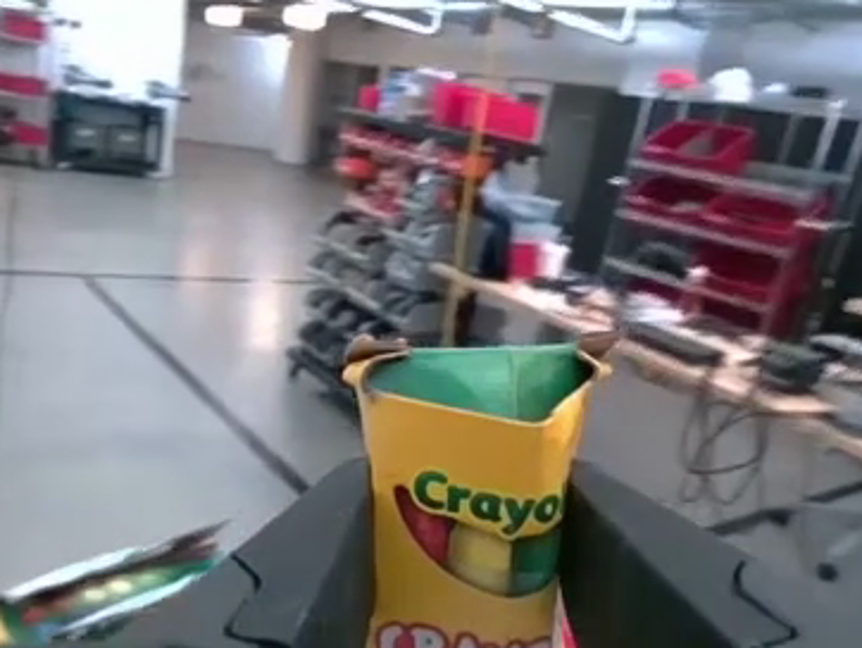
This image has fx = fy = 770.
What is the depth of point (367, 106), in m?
3.263
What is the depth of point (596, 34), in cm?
501.3
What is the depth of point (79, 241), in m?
5.091
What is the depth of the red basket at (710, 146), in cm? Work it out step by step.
Actual span ~ 61.5 cm
Edges: (654, 134), (752, 154)
Span in the image = sqrt((752 - 654)**2 + (154 - 134)**2) = 100 px
Depth = focal length * actual span / span in the image = 770 * 61.5 / 100 = 473.6 cm
